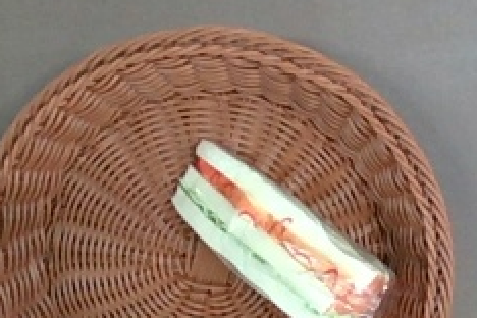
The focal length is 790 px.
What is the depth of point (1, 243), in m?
0.48
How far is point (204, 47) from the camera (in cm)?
45.2
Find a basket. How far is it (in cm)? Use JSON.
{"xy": [109, 314], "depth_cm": 51.5}
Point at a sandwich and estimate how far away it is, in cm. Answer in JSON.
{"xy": [280, 243], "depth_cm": 43.3}
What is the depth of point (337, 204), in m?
0.51
